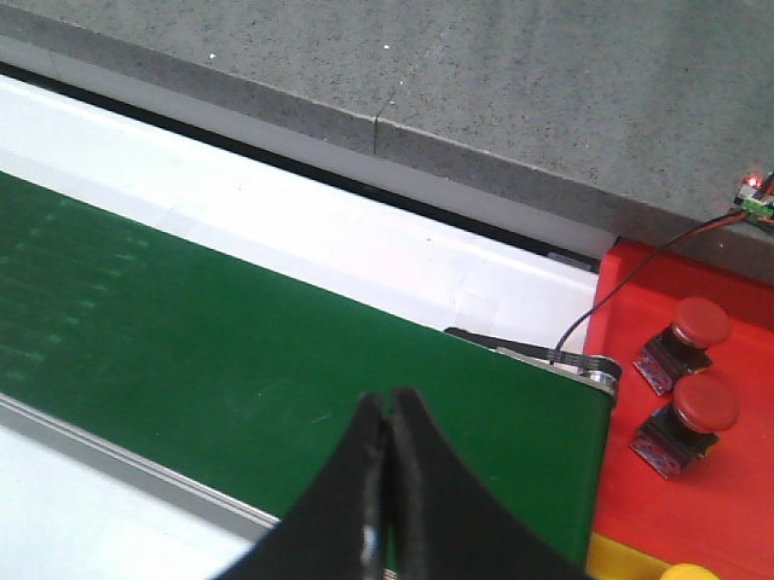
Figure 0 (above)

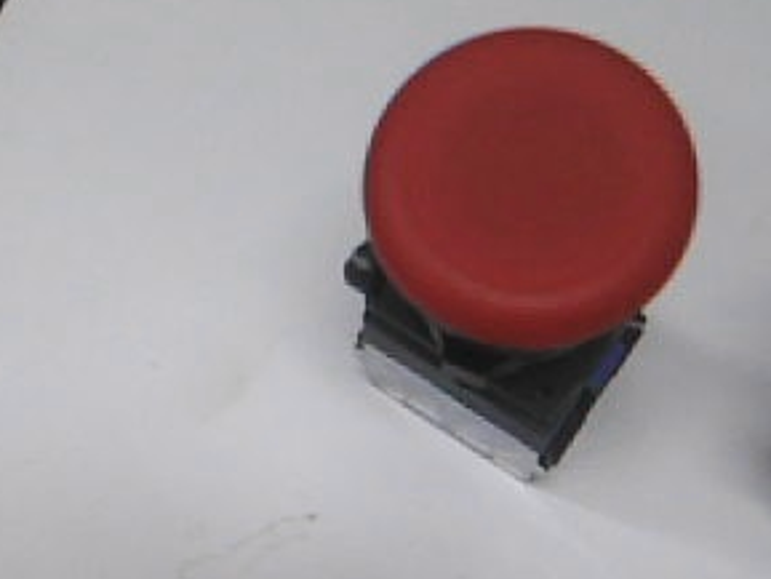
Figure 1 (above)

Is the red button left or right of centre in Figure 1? Right.
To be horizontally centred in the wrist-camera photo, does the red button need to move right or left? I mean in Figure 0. Left.
